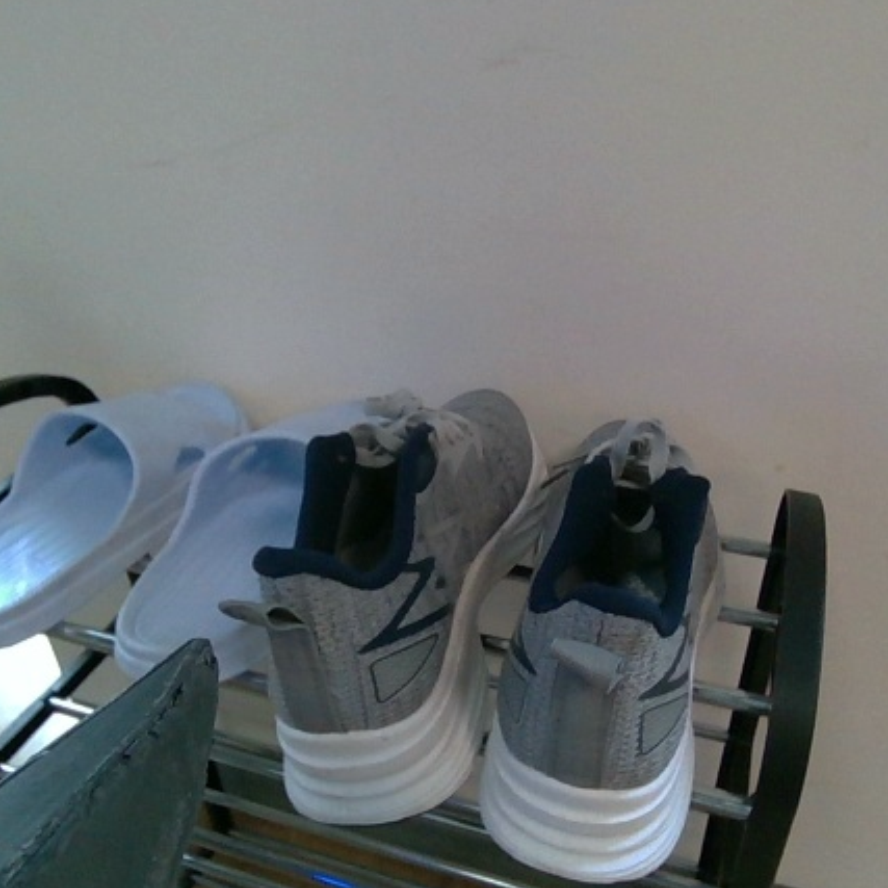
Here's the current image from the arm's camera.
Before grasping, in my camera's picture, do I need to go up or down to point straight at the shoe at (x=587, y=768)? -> down
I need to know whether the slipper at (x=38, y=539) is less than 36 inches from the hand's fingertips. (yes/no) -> yes
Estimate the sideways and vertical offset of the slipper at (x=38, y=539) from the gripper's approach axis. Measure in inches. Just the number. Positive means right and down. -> [-10, 7]
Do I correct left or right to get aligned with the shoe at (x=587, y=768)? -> right
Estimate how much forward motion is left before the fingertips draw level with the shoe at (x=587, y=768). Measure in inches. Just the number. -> 5
